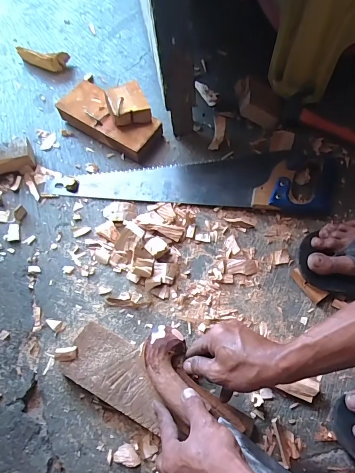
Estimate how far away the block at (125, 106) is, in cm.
59.4
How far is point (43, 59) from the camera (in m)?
0.664
